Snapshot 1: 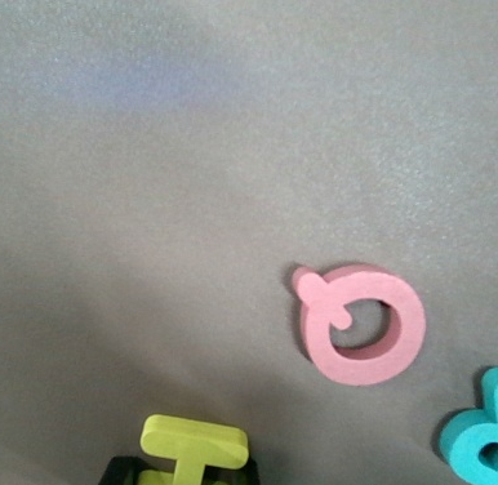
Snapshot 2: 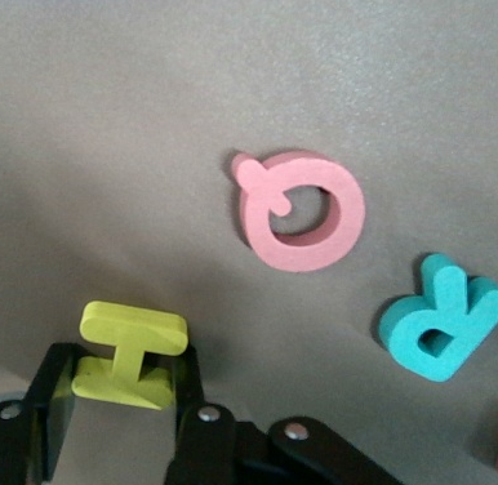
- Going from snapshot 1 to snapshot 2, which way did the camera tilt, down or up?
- down
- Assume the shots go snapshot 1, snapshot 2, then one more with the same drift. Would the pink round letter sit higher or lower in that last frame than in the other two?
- higher
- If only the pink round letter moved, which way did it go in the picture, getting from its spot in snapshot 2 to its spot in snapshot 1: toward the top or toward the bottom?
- toward the bottom
